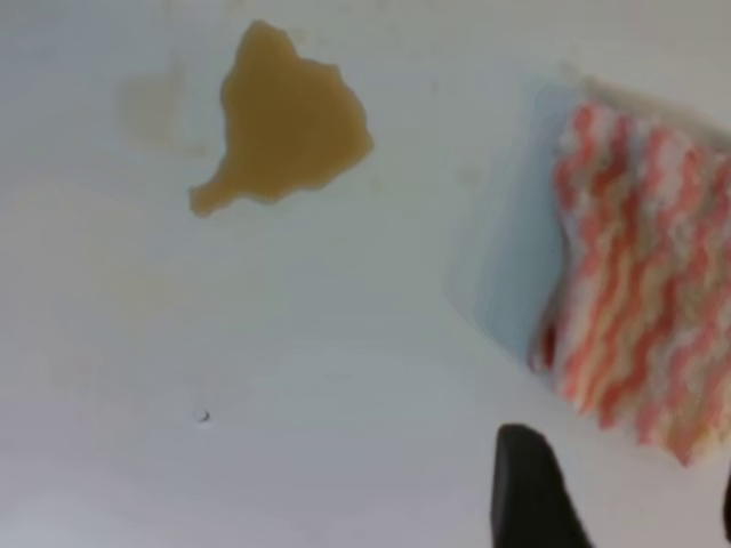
viewer distance to the blotch near <287, 120> (meters): 0.30
dist the blotch near <287, 120> to point <439, 432> (meters): 0.15
camera distance difference point <71, 510> vs point <672, 392> (meters): 0.07
depth to the rag near <640, 287> (meters): 0.24
